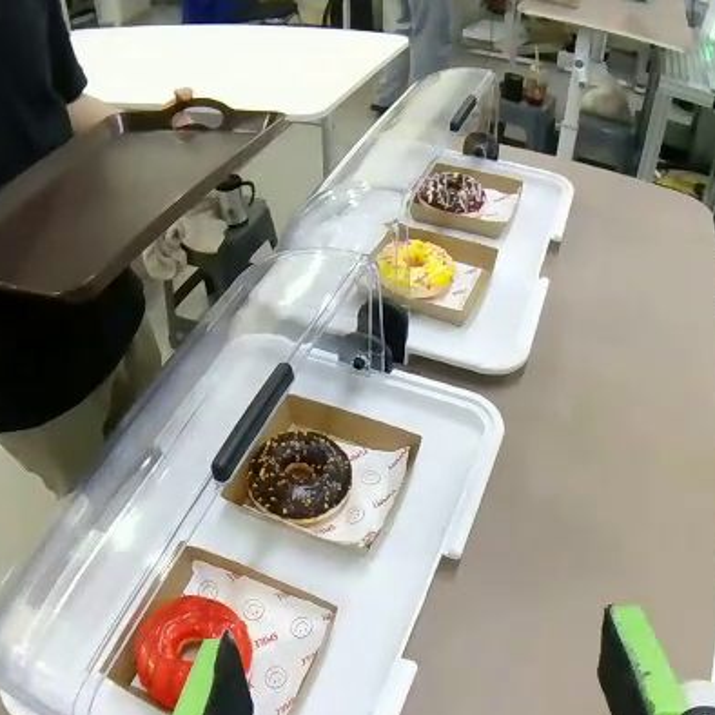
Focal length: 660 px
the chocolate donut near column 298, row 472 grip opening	0.089 meters
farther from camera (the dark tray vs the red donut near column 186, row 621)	the dark tray
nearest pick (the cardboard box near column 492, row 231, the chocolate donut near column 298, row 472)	the chocolate donut
